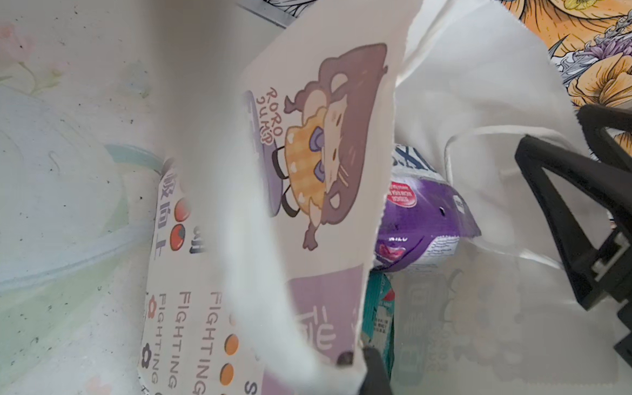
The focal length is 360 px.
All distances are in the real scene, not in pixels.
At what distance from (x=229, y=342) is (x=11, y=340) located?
0.176 meters

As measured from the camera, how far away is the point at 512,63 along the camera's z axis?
18.8cm

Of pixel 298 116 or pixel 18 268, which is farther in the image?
pixel 18 268

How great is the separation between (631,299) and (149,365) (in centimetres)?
25.0

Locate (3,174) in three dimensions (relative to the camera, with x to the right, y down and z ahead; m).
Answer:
(-0.208, -0.016, 0.274)

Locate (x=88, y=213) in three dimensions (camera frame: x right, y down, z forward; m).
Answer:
(-0.165, 0.010, 0.294)

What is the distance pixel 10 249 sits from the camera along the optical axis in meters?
0.267

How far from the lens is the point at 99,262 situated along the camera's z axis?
0.291m

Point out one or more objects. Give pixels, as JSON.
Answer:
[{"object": "teal foil packet", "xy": [380, 309]}]

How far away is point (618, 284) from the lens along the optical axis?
0.136 metres

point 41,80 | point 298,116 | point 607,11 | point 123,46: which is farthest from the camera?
point 607,11

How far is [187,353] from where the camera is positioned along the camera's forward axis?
20.0 centimetres

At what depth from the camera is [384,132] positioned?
10.3cm

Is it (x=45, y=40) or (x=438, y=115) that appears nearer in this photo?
(x=438, y=115)

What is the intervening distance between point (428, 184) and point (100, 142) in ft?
0.847

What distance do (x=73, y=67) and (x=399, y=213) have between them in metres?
0.289

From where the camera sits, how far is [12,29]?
0.965 feet

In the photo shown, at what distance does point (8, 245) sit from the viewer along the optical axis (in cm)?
26.8
